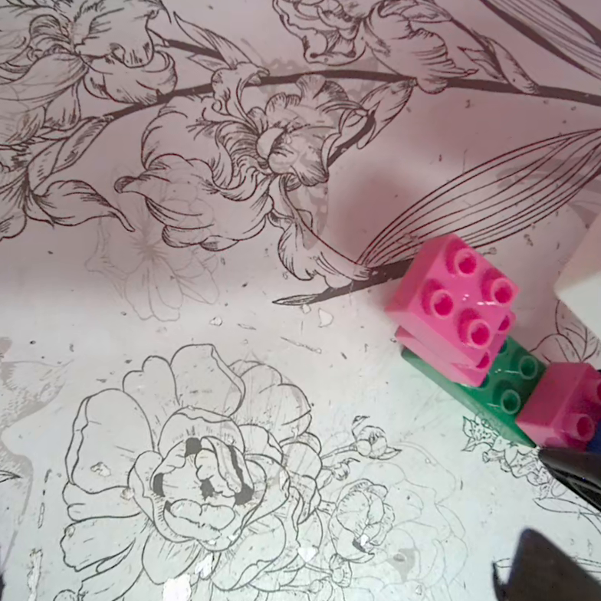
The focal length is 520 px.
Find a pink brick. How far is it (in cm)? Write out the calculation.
Location: (567, 404)
Endpoints: (542, 446), (592, 367)
Span in the image = √((592 - 542)² + (446 - 367)²) = 93 px
Actual span ≈ 3.5 cm
Distance = focal length · actual span / span in the image = 520 · 3.5 / 93 = 19.6 cm
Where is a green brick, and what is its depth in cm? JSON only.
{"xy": [496, 401], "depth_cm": 21.4}
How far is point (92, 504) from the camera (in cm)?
20.1
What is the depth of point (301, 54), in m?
0.236
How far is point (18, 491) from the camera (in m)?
0.197
